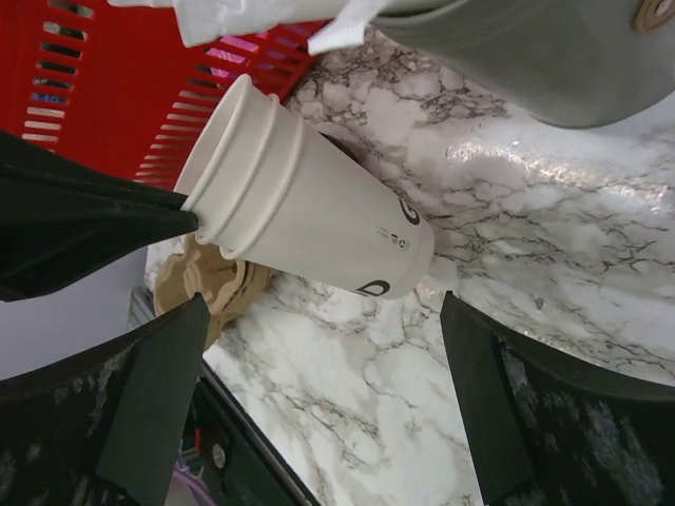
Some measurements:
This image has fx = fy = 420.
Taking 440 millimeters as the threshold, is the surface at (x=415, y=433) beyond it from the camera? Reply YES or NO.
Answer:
NO.
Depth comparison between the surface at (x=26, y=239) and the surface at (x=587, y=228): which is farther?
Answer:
surface at (x=587, y=228)
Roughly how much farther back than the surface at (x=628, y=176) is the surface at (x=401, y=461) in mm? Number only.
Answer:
112
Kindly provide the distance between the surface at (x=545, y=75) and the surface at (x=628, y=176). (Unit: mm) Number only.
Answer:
95
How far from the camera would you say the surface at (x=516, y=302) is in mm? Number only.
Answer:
259
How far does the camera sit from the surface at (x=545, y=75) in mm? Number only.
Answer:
160
